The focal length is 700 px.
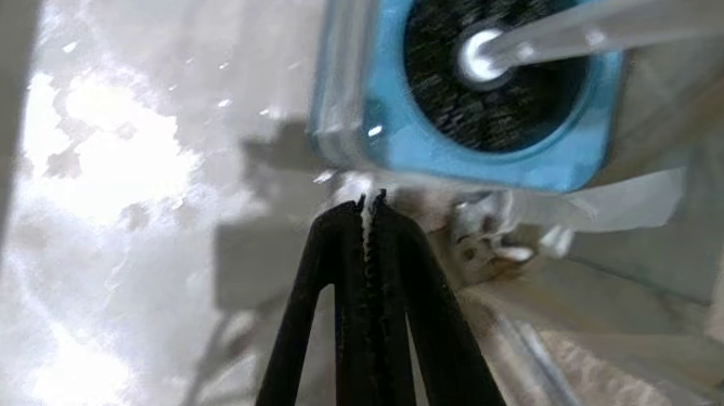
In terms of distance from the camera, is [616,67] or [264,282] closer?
[616,67]

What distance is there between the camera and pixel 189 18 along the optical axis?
416mm

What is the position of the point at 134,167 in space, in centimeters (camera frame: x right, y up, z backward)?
(-13.8, 2.2, -41.5)

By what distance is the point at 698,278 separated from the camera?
0.832 ft

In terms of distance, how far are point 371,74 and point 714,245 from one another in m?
0.14

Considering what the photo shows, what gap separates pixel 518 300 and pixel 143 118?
240 millimetres

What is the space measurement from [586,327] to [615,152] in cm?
7.8

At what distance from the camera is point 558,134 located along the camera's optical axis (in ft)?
0.96

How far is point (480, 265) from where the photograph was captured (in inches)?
16.43

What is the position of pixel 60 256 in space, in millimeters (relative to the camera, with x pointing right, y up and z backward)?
(-185, -32, -409)

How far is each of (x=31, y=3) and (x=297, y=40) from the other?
0.509ft

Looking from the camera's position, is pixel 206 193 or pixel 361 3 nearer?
pixel 361 3

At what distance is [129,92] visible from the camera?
0.41 metres

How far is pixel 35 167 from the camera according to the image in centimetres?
40.0

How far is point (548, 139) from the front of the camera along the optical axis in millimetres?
291

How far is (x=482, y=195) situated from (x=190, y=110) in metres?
0.18

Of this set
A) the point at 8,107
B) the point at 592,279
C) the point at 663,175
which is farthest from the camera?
the point at 8,107

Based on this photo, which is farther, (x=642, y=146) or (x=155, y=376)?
(x=155, y=376)

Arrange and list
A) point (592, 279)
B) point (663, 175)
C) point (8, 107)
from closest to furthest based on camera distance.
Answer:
point (663, 175) → point (592, 279) → point (8, 107)

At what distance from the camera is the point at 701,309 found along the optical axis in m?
0.25

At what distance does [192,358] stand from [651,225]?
28.4 centimetres

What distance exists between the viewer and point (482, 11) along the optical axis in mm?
293

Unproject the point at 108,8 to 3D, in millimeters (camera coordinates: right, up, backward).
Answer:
(-148, 114, -403)
